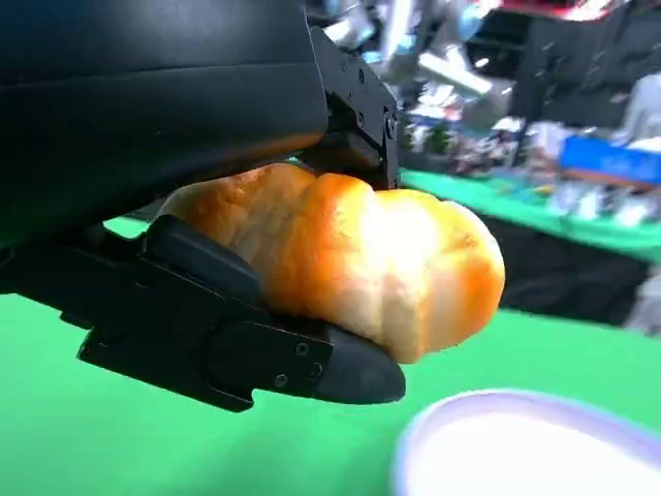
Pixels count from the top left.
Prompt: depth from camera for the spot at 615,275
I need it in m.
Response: 0.884

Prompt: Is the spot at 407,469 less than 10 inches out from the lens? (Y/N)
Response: Y

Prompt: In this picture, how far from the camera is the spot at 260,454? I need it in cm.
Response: 22.1

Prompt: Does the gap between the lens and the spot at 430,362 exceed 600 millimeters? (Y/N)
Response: N

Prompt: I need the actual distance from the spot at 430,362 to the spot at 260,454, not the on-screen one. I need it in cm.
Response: 17.5

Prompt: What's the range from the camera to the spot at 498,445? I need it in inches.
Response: 9.7

